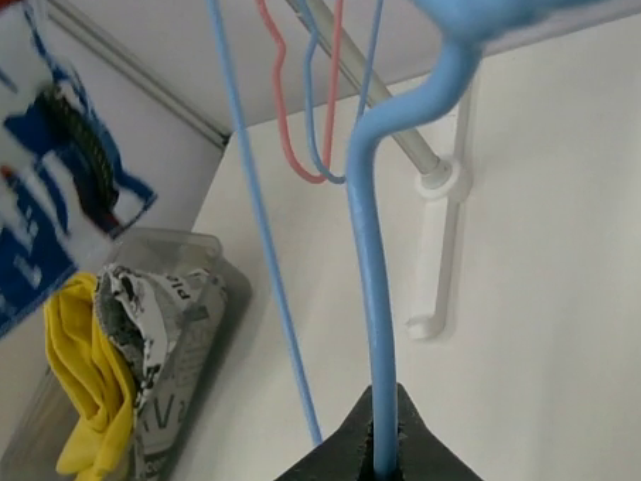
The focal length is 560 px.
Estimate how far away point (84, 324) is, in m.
0.67
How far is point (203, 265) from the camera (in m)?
0.79
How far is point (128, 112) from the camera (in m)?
0.91
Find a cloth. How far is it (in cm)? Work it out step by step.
Pixel: (92, 372)
Edges: (62, 386), (134, 379)
Apparent size = √((134 - 62)² + (386 - 379)²) = 72 px
True size ≈ 7.9 cm
Depth = focal length × true size / apparent size = 560 × 7.9 / 72 = 61.4 cm
